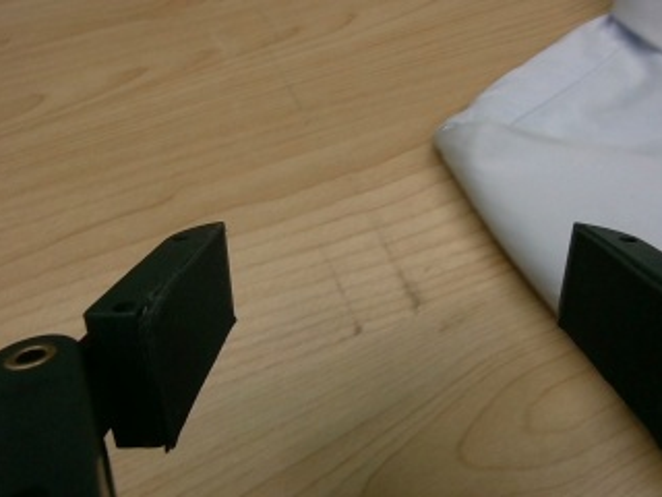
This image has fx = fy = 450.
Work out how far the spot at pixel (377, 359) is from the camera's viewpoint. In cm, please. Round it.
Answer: 14
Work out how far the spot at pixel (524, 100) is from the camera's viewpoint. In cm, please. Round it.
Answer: 19
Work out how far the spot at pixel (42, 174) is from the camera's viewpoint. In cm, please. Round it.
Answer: 20
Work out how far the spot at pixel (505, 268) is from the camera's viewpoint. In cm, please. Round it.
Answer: 15
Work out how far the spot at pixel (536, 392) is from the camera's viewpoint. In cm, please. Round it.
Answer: 13
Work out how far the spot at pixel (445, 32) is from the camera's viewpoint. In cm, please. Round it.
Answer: 24
